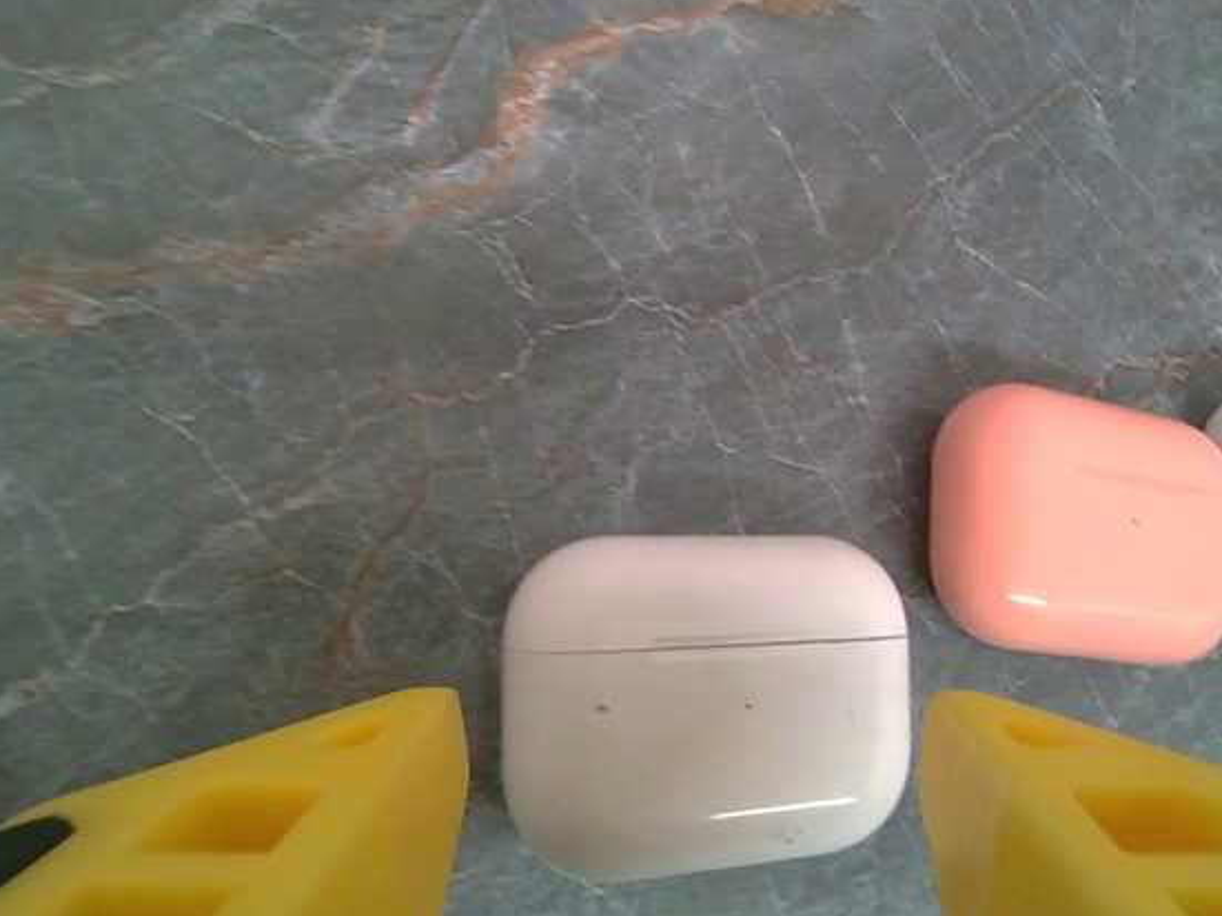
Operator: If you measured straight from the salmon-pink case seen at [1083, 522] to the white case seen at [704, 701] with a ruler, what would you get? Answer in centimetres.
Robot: That's roughly 7.2 centimetres.
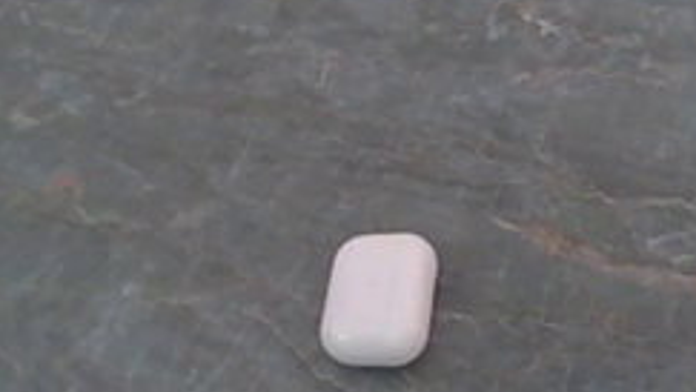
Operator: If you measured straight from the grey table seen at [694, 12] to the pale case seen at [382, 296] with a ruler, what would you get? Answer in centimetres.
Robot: That's roughly 21.2 centimetres.
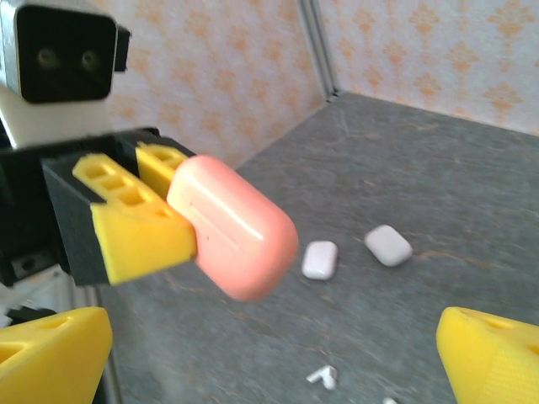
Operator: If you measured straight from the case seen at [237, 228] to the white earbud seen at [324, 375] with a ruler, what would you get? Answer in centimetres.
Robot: That's roughly 30.9 centimetres.
